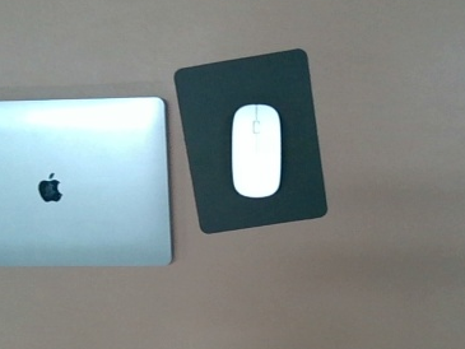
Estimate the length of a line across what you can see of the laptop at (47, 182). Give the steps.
Real size ≈ 21.0 cm
Opposite edges: (45, 101), (50, 265)
Size in pixels = √((50 − 45)² + (265 − 101)²) = 164 px
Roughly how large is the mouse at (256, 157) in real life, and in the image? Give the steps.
Real size ≈ 11.2 cm
Opposite edges: (256, 105), (256, 198)
Size in pixels = 198 − 105 = 93 px
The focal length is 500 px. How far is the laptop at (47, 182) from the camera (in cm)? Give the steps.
Depth = focal length × real size / size in pixels = 500 × 21.0 / 164 = 64.0 cm
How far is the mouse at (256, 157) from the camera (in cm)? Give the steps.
Depth = focal length × real size / size in pixels = 500 × 11.2 / 93 = 60.2 cm
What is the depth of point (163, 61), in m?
0.599
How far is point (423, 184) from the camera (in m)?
0.617
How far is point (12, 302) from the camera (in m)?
0.658
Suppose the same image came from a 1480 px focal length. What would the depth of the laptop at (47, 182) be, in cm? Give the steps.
Depth = focal length × real size / size in pixels = 1480 × 21.0 / 164 = 189.5 cm
